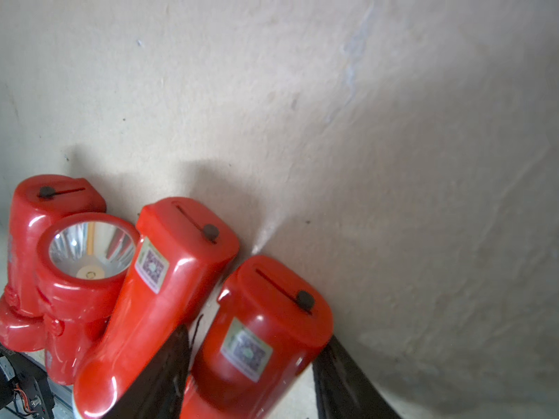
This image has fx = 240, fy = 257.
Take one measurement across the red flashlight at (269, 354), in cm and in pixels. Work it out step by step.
Actual size: about 3.4 cm
Opposite edges: (208, 331), (304, 368)
Apparent size = sqrt((304 - 208)^2 + (368 - 331)^2) = 103 px
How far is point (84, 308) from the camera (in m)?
0.111
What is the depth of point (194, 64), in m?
0.093
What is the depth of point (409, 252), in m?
0.076
